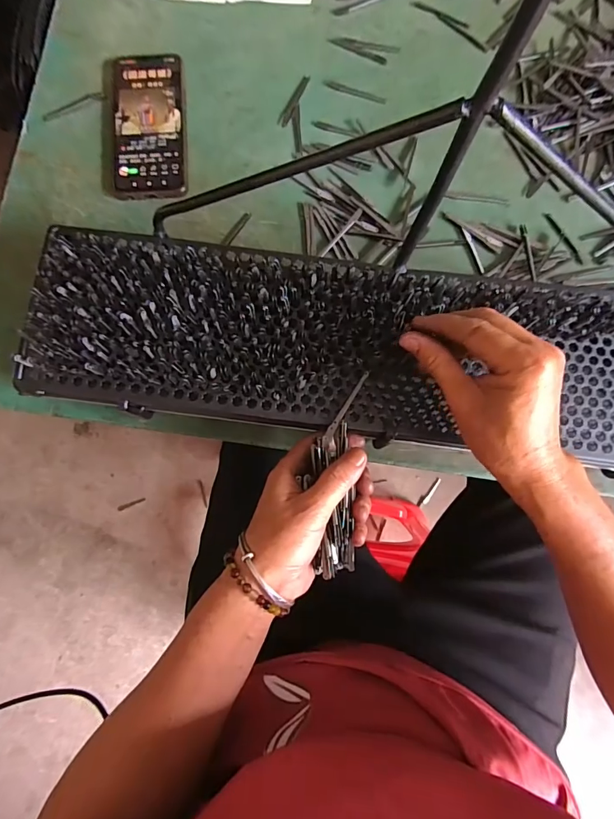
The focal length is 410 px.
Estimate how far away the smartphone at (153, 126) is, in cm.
42.9
